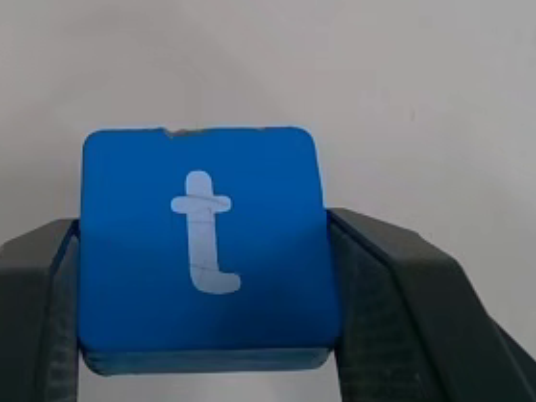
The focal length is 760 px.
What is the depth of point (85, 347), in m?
0.091
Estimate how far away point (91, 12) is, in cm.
16.0
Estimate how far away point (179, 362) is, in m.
0.094
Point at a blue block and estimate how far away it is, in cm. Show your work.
Pixel: (204, 243)
Edges: (209, 129), (209, 370)
Apparent size = 370 − 129 = 241 px
Real size ≈ 3.2 cm
Distance from the camera = focal length × real size / apparent size = 760 × 3.2 / 241 = 10.1 cm
